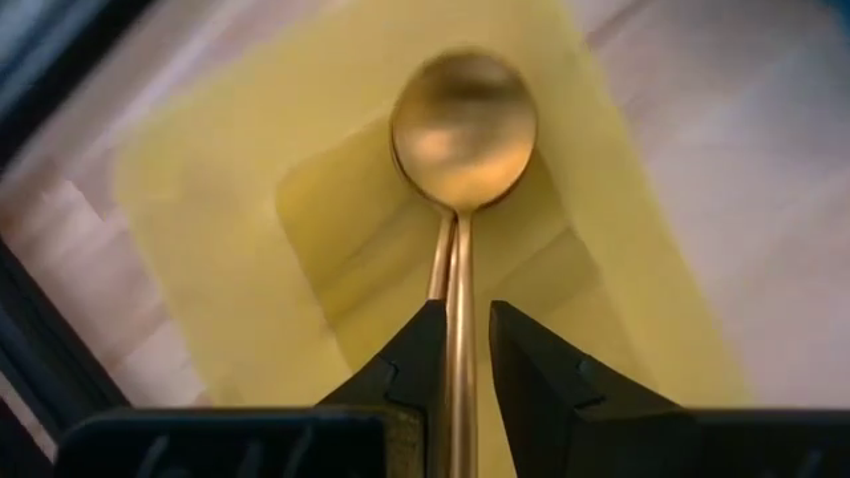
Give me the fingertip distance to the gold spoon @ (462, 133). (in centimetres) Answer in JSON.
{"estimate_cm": 6}

